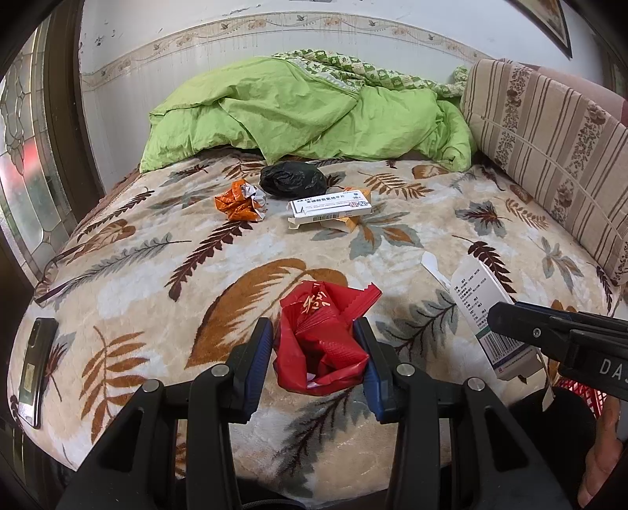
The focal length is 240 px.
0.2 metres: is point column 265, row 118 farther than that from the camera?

Yes

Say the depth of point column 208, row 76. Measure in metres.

0.549 metres

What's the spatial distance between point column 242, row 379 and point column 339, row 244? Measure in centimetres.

26.1 centimetres

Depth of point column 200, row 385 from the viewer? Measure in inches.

2.6 inches

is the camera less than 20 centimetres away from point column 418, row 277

No

